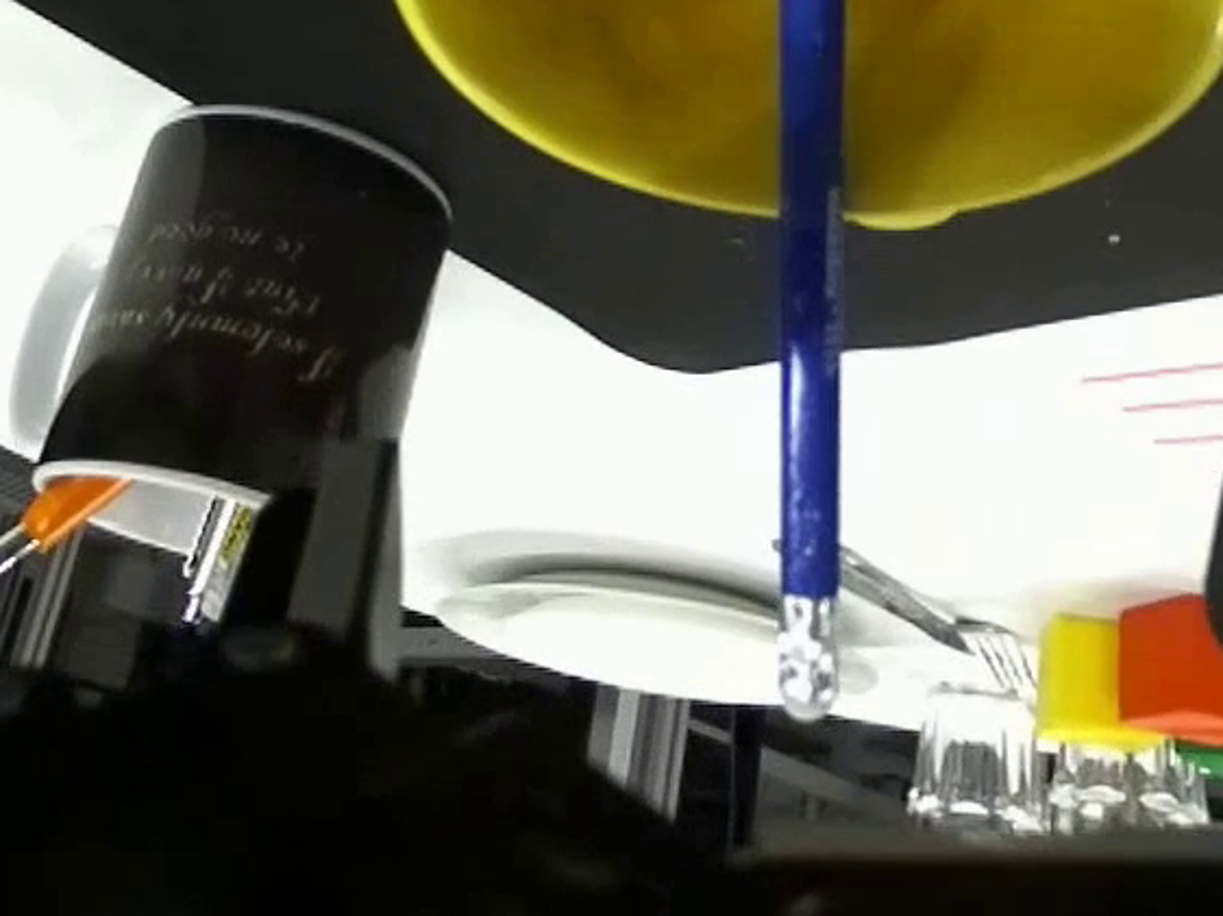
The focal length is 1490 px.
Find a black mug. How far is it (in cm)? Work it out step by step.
Pixel: (264, 294)
Edges: (102, 277), (413, 378)
Size in the image = sqrt((413 - 102)^2 + (378 - 277)^2) = 327 px
True size: about 8.2 cm
Distance = focal length * true size / size in the image = 1490 * 8.2 / 327 = 37.4 cm
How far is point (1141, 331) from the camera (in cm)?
41.2
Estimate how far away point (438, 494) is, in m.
0.689
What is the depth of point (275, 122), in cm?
38.2
